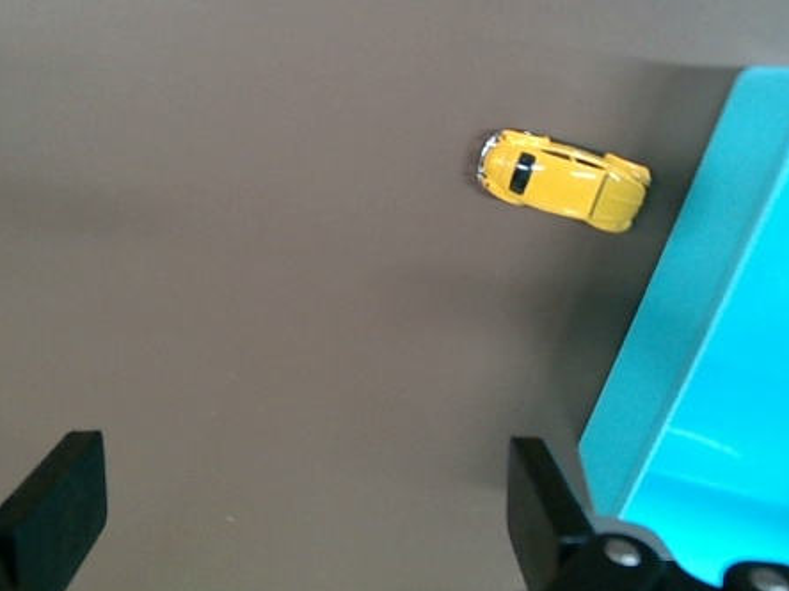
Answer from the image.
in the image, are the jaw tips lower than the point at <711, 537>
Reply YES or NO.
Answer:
NO
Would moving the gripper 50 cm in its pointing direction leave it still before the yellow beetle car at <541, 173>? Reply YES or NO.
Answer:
NO
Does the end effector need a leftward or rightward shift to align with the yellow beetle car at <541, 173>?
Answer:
right
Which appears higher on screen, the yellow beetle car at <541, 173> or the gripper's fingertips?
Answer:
the yellow beetle car at <541, 173>
